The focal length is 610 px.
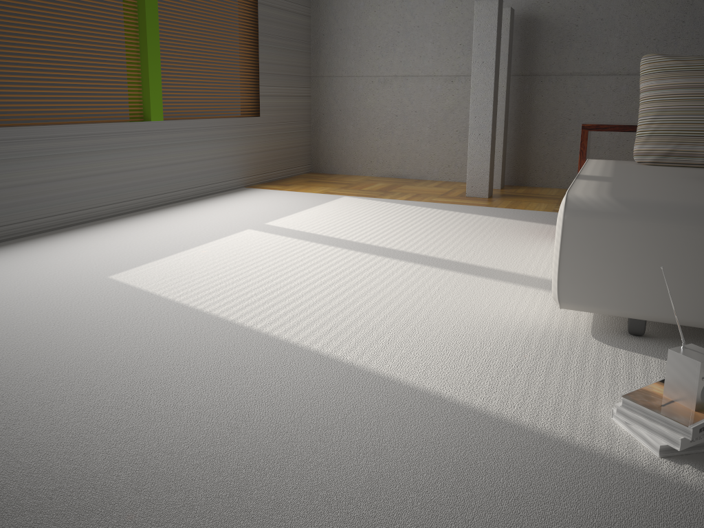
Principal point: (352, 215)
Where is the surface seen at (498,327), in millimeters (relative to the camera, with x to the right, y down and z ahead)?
(555, 427, 2310)

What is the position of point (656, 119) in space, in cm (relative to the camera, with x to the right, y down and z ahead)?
(161, -51, 321)

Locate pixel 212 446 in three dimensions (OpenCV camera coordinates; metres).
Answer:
(-0.34, 0.57, 1.50)

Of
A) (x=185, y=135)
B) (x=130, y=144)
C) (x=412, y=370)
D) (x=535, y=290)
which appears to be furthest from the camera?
(x=185, y=135)

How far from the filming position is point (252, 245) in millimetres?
3547

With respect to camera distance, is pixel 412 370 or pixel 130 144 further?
pixel 130 144

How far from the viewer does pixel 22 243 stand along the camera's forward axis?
3540 mm

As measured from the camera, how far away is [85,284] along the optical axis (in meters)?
2.79

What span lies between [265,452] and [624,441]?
905mm

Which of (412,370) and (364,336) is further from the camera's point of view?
(364,336)

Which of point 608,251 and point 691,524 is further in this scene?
point 608,251

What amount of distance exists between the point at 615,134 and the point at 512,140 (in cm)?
95

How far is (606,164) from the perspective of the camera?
3222mm

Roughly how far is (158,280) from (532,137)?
169 inches

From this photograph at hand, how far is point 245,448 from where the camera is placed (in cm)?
150

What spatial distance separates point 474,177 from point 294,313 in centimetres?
328

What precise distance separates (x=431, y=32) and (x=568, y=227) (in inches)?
177

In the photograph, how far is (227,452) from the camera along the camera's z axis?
148cm

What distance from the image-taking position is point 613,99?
5669 millimetres

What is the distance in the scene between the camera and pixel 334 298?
2.62 m

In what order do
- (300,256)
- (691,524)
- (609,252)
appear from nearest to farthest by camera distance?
(691,524), (609,252), (300,256)

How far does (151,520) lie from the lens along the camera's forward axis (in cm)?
124

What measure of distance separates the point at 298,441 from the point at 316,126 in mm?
5655
